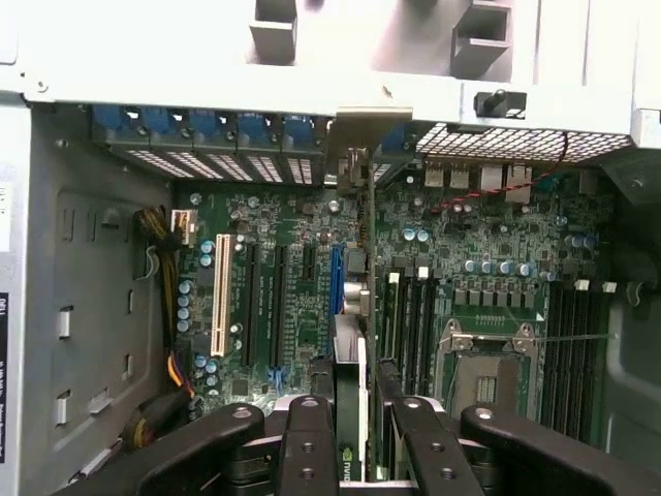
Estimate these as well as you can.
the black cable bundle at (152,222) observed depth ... 8.9 inches
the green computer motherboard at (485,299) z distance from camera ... 11.5 inches
